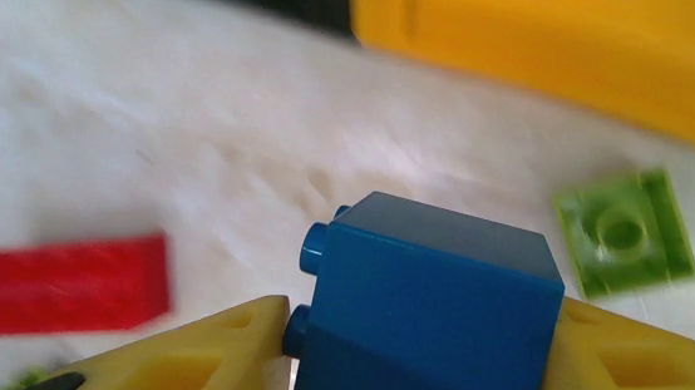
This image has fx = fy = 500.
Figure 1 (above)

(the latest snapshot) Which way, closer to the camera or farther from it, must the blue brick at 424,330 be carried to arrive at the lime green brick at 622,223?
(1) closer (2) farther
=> (2) farther
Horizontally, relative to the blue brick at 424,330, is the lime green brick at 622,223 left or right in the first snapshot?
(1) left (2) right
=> (2) right
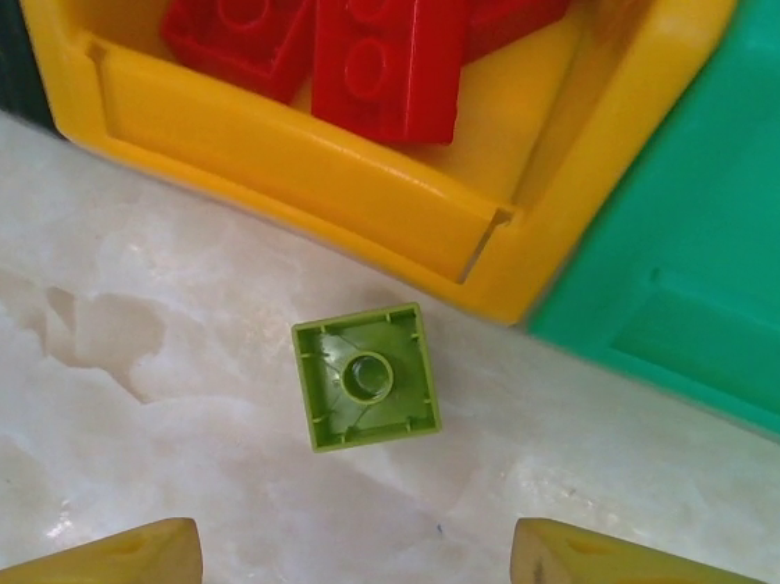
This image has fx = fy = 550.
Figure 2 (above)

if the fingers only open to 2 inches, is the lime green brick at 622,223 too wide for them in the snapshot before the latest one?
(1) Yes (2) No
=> (2) No
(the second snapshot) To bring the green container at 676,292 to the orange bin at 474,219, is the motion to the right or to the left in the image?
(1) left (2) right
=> (1) left
